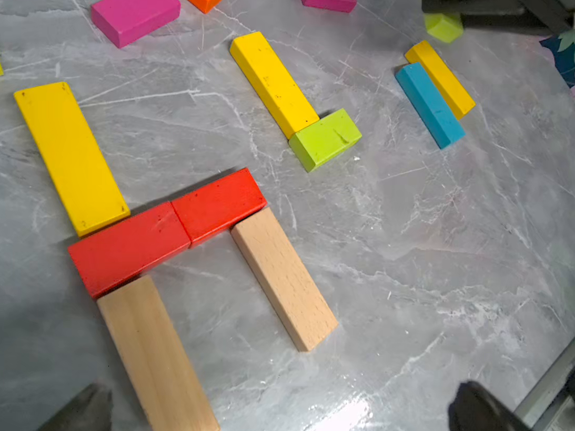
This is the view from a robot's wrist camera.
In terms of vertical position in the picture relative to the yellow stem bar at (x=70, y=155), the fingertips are further down.
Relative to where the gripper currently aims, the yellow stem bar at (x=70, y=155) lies 5 inches left and 1 inch up.
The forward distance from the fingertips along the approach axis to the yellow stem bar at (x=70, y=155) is 5 inches.
